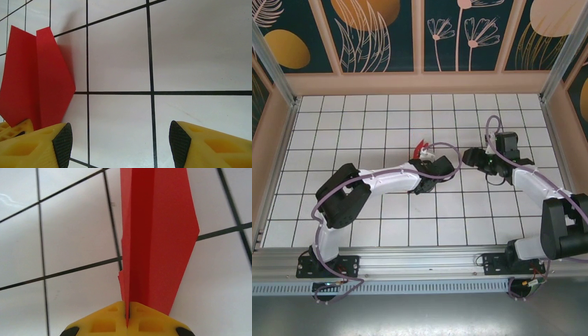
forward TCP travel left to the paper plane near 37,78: 0.142 meters
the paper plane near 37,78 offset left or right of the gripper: 0.118 meters to the left
